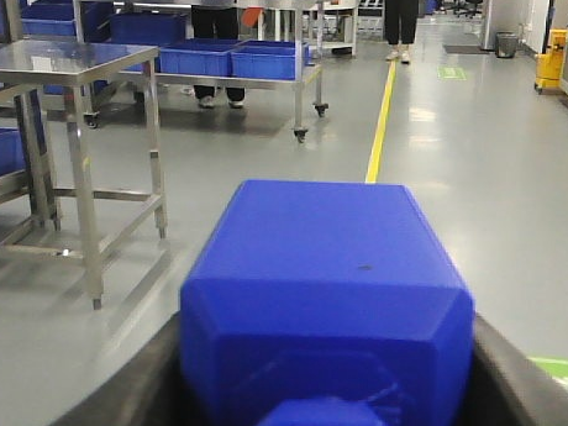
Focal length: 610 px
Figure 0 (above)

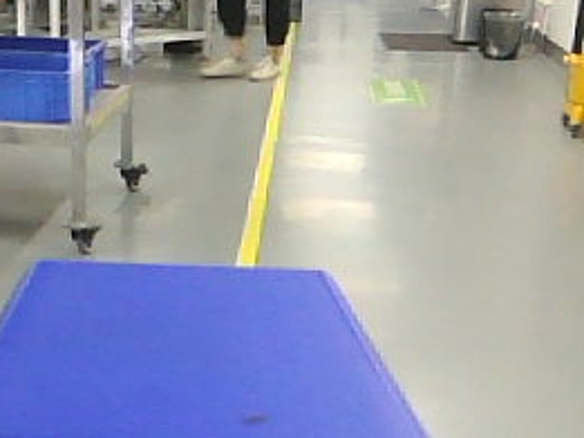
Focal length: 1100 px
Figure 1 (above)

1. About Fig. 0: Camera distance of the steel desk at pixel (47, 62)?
~197 cm
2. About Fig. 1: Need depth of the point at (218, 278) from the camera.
~14 cm
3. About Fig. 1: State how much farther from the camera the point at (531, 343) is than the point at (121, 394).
~276 cm
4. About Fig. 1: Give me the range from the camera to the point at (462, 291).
~318 cm
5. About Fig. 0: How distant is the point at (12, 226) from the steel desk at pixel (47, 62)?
~92 cm
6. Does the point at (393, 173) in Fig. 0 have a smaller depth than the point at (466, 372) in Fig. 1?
no
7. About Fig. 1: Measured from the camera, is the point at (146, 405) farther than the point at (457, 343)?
no
